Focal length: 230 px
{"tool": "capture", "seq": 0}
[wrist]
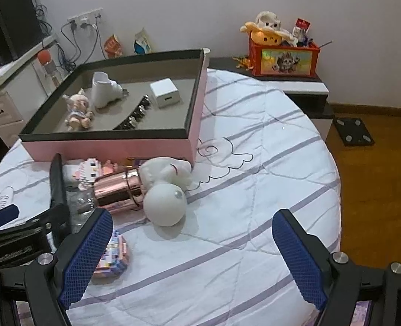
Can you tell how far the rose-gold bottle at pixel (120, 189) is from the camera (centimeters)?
23.1
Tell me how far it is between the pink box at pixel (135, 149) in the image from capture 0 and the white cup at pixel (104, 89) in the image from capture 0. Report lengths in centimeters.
16.7
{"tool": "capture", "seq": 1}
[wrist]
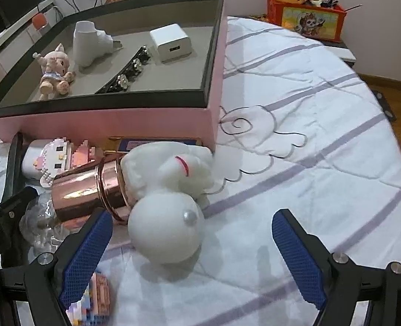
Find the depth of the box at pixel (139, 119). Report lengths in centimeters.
15.6
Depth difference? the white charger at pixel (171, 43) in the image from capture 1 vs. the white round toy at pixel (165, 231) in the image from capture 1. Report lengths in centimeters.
12.1
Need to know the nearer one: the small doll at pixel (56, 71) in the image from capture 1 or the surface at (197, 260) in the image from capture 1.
surface at (197, 260) in the image from capture 1
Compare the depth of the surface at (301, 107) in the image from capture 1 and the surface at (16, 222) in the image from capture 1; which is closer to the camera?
surface at (16, 222) in the image from capture 1
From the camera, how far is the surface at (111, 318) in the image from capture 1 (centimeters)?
11.6
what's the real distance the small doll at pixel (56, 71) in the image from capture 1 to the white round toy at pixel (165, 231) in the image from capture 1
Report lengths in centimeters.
25.5
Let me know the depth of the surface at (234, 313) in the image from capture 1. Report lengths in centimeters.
11.4
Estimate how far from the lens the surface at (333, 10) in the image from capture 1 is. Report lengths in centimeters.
66.4
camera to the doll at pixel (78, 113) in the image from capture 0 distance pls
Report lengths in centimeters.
33.7
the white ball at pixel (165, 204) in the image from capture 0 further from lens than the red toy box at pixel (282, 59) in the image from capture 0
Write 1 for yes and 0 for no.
0
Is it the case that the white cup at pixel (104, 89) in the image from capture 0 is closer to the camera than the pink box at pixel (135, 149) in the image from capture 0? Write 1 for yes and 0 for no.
0
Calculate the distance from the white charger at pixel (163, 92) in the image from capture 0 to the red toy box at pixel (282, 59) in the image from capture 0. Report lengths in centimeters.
82.4
